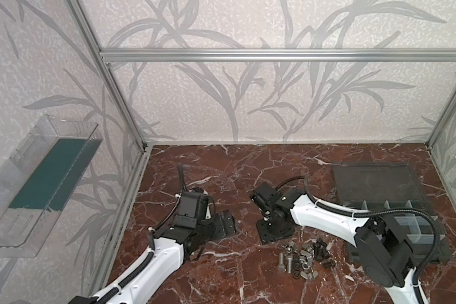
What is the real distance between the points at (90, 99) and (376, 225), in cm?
91.5
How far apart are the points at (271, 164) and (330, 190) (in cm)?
24.6
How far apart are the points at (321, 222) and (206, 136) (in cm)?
76.5
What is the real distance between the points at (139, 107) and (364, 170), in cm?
87.7
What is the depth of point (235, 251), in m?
0.95
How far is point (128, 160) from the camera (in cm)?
119.6
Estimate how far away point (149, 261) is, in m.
0.53
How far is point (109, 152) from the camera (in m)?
1.06
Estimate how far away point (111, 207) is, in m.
1.07
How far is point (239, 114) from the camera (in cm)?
117.4
